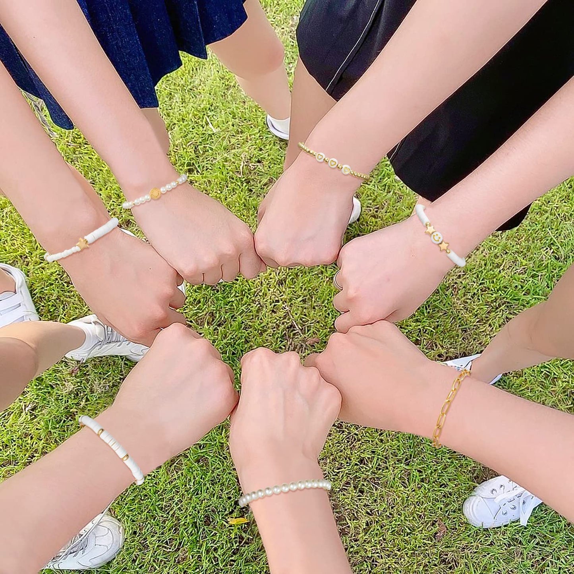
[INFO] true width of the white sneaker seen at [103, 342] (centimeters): 7.3
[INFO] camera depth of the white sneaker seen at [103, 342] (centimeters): 177.9
